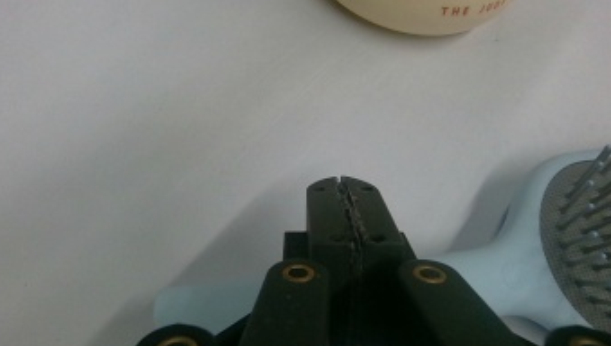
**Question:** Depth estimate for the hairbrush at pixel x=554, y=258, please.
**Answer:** 12.0 cm

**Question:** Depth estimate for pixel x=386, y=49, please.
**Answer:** 16.8 cm

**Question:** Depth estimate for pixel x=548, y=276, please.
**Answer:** 11.5 cm

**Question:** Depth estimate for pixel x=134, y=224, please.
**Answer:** 11.8 cm

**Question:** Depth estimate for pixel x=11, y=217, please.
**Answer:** 11.3 cm

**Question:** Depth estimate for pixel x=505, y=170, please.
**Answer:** 14.9 cm

